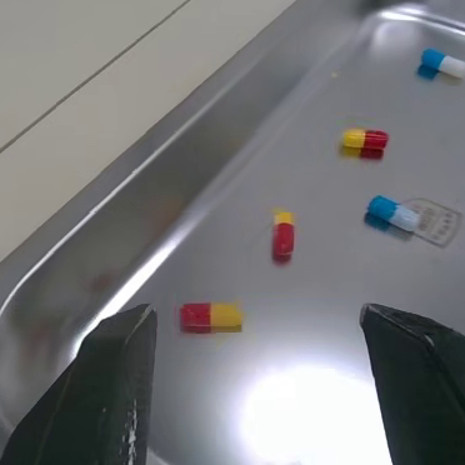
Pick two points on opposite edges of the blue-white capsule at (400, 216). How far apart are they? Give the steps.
Actual size: about 1.9 cm
Endpoints: (370, 202), (417, 224)
Size in the image = sqrt((417 - 370)^2 + (224 - 202)^2) = 52 px
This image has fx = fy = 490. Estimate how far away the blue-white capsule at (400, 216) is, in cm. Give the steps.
Distance = focal length * actual size / size in the image = 490 * 1.9 / 52 = 17.9 cm
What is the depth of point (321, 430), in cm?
14.0
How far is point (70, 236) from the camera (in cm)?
15.6
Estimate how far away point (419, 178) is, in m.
0.20
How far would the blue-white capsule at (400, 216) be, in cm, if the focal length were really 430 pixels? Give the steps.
Distance = focal length * actual size / size in the image = 430 * 1.9 / 52 = 15.7 cm
